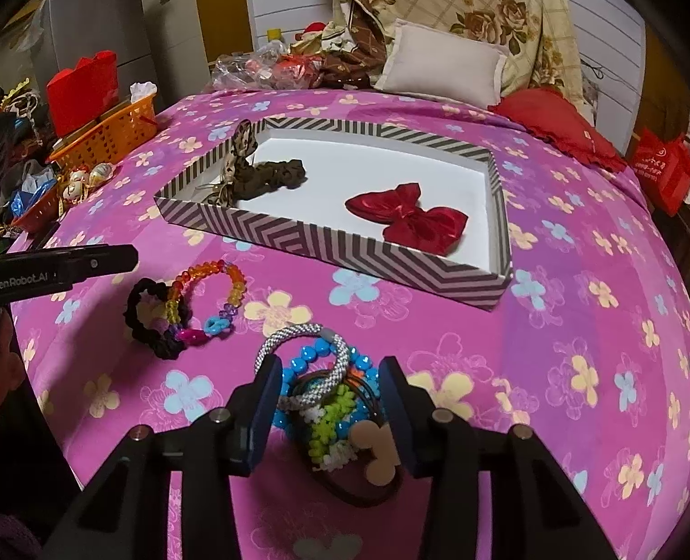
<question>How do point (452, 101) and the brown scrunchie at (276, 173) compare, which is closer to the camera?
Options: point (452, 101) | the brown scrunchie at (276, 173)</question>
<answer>the brown scrunchie at (276, 173)</answer>
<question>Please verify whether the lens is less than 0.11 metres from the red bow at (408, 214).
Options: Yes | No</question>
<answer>No</answer>
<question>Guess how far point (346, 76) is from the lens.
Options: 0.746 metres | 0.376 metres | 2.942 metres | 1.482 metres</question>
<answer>0.746 metres</answer>
